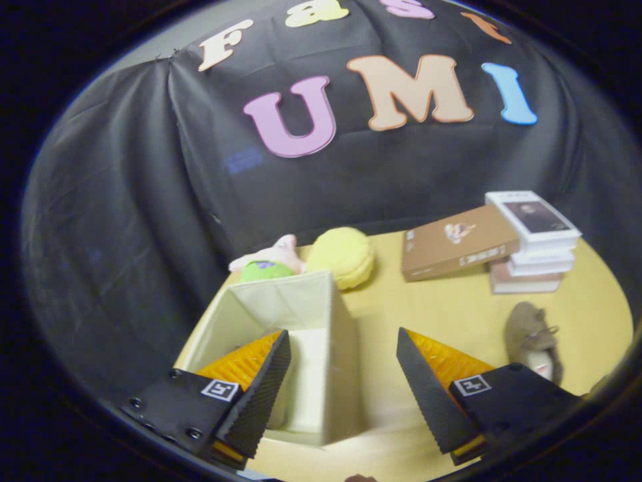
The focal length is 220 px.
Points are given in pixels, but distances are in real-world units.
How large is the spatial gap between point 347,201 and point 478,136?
1.762ft

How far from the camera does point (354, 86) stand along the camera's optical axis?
52.0 centimetres

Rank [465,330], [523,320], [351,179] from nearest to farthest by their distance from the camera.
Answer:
[523,320], [465,330], [351,179]

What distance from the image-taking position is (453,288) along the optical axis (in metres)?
0.388

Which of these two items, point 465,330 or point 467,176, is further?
point 467,176

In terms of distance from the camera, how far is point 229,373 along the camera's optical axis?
0.087 meters

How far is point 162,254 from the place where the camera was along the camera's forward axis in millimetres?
736

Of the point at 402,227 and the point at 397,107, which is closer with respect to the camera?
the point at 397,107

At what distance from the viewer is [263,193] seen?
80.3 cm

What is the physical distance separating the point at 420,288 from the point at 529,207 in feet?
1.302

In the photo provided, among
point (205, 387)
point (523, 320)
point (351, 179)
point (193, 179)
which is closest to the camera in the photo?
point (205, 387)

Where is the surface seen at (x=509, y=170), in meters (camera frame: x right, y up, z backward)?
(0.642, 0.297, -0.513)

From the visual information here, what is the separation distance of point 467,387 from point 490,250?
397 mm

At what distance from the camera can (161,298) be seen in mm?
692

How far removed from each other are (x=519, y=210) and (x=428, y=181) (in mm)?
330

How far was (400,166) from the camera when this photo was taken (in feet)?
2.099

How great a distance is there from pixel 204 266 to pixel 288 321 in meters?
0.671

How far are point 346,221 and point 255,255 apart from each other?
380 mm

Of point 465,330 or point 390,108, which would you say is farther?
point 390,108

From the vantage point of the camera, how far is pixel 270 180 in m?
0.767

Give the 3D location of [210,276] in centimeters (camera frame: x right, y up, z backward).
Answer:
(-50.6, -17.5, -89.7)

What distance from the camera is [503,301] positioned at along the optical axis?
30.7 centimetres

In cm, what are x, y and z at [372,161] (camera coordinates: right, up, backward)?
(15.9, 29.6, -65.5)
